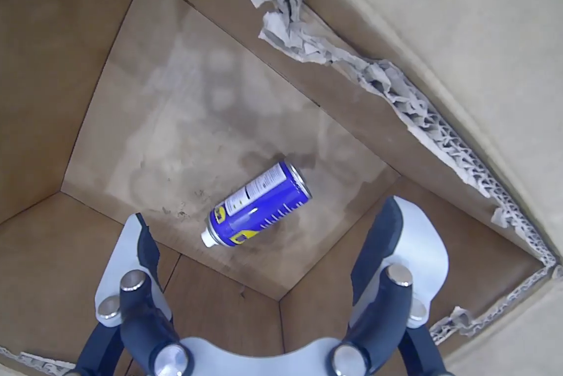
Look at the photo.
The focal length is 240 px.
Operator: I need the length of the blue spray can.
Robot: Around 11.9 centimeters, longest side.
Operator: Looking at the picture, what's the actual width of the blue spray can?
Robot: Close to 4.5 centimeters.
